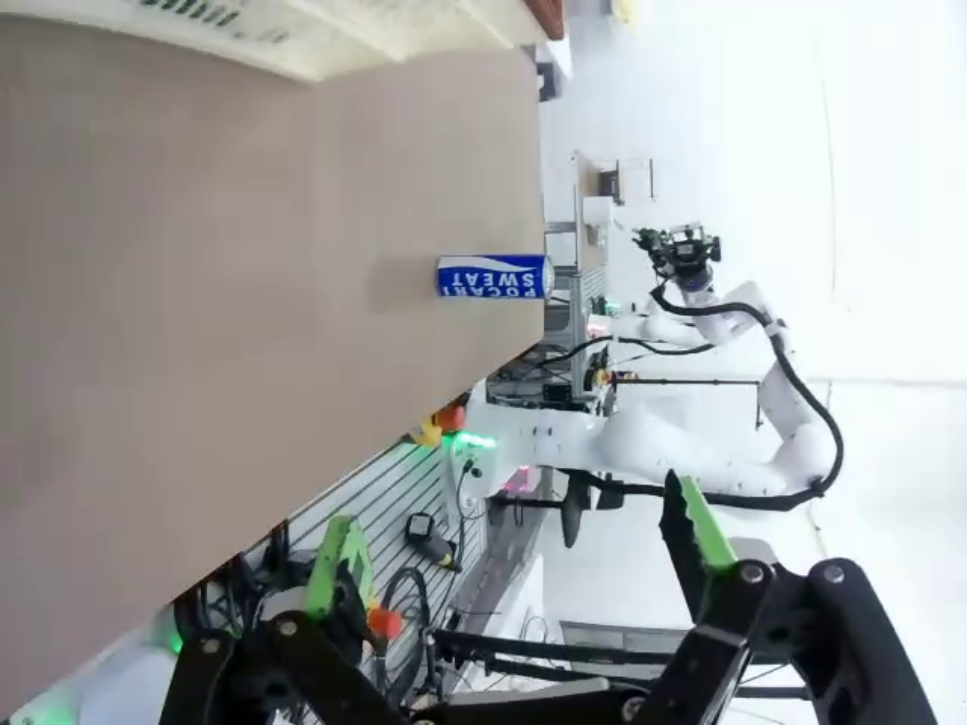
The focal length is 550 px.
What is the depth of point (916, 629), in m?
2.410
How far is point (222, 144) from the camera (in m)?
0.306
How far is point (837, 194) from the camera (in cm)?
356.0
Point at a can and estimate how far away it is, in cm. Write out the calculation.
Location: (494, 275)
Endpoints: (435, 277), (546, 277)
Size in the image = 546 − 435 = 111 px
Real size ≈ 13.2 cm
Depth = focal length × real size / size in the image = 550 × 13.2 / 111 = 65.4 cm
